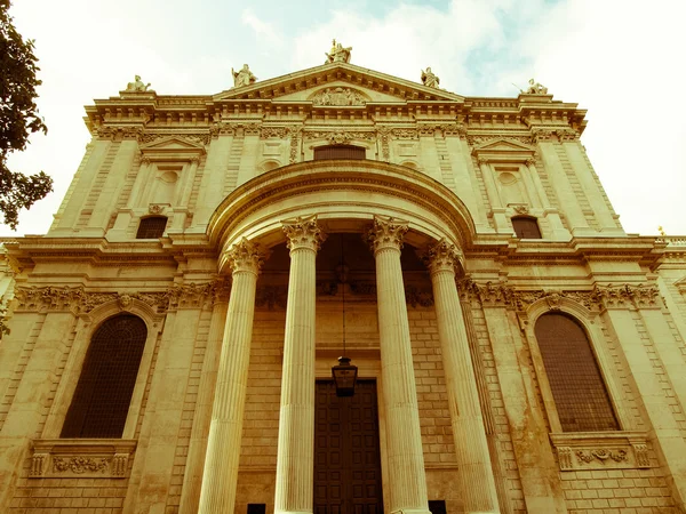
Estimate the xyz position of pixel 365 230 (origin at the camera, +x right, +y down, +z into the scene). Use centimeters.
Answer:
(69, -84, 1509)

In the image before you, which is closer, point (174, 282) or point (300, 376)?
point (300, 376)

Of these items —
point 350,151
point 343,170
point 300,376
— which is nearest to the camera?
point 300,376

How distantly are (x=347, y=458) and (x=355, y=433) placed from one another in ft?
2.66

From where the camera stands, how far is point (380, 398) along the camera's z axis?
15.8 meters

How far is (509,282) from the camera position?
17688 mm

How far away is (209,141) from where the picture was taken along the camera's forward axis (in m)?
22.1

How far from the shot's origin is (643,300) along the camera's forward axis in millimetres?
17266

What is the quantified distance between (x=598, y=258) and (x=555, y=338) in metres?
3.59

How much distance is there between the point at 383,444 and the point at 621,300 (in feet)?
32.6

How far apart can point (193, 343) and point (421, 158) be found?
12.2m

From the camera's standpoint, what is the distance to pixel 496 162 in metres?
22.0

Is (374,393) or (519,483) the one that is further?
(374,393)

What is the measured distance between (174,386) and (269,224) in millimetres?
5763

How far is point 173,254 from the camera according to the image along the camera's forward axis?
57.5 feet

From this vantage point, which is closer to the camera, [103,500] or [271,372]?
[103,500]

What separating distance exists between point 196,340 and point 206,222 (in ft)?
16.1

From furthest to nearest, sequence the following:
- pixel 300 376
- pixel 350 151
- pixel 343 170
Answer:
1. pixel 350 151
2. pixel 343 170
3. pixel 300 376

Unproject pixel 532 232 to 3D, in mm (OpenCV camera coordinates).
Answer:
(7764, -1009, 19875)

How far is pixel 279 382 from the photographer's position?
1595cm

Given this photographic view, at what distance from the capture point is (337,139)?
2164 centimetres

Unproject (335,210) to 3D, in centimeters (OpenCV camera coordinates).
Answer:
(-23, -142, 1490)

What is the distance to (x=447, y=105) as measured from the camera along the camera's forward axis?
74.6 feet
